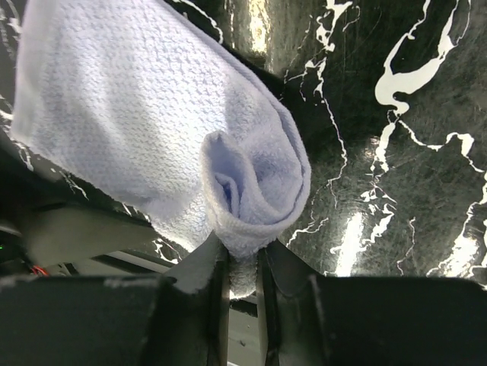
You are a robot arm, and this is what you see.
Projected onto the approach axis, the distance from the fingertips to the towel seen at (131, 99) comes to 48 millimeters.
The left/right displacement of the towel relative to the tool tip is 56 millimeters to the left.
